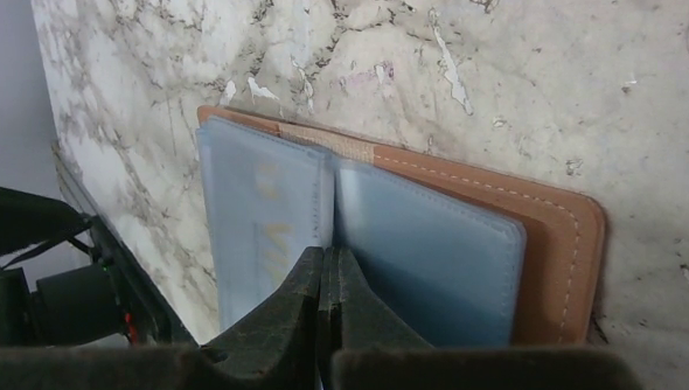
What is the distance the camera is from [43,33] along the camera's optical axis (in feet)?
1.655

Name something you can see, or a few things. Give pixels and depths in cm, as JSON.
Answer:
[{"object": "open card holder", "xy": [432, 251], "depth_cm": 11.4}]

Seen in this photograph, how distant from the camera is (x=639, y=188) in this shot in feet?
0.265

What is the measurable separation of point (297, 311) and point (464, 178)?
0.148 feet

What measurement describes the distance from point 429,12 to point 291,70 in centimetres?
6.0

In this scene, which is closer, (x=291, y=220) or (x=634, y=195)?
(x=634, y=195)

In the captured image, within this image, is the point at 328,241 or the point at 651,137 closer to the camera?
the point at 651,137

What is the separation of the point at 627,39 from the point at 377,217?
0.229ft

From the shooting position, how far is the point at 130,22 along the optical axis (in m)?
0.274

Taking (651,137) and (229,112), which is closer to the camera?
(651,137)

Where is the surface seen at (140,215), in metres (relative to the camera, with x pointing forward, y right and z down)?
(0.354, -0.142, 0.014)

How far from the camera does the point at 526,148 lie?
0.096m

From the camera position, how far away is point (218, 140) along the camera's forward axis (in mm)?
190

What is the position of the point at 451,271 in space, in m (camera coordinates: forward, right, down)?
(0.111, 0.023, 0.017)

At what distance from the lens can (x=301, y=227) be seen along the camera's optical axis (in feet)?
0.506

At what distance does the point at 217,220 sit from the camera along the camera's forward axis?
20.3cm

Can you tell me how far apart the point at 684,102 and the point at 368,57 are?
0.072 meters

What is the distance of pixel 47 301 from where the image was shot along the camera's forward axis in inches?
15.21
